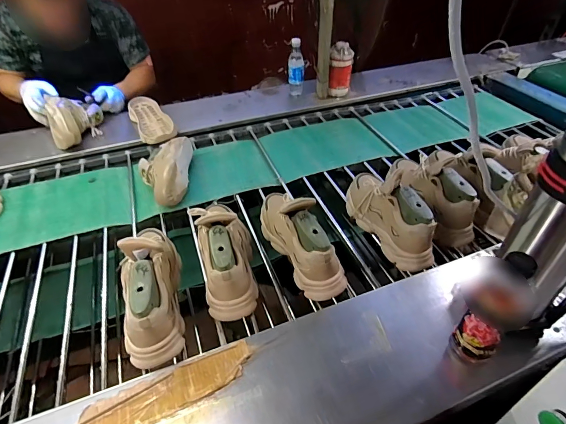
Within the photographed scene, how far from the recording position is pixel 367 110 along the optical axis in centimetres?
143.9

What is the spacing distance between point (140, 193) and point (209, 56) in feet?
6.333

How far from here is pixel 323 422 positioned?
0.546 m

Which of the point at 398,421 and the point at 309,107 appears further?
the point at 309,107

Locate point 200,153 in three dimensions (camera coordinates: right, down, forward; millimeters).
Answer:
(-272, -193, 1186)

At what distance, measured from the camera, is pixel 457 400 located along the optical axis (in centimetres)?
57.9

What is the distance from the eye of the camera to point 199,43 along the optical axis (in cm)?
254.3

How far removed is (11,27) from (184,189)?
98.1 centimetres

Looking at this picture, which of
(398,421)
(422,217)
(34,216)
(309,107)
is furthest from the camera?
(309,107)

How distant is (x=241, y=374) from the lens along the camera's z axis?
600 millimetres

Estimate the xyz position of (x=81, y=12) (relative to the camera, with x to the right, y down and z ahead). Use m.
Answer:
(-0.728, -0.727, 1.308)

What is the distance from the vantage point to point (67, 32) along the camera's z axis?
131.4cm

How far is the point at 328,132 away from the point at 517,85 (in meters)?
0.998

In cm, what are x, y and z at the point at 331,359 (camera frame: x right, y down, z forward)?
(8.6, 25.7, 61.4)

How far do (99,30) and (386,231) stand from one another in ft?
4.431

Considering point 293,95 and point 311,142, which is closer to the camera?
point 311,142

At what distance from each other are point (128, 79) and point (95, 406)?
4.206 feet

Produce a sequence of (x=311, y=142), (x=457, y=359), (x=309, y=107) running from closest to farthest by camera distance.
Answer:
(x=457, y=359) < (x=311, y=142) < (x=309, y=107)

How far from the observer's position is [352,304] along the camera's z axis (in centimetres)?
70.2

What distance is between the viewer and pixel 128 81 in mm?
1464

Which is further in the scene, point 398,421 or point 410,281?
point 410,281

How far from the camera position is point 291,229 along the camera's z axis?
2.454 ft

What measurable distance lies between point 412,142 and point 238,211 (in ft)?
2.224
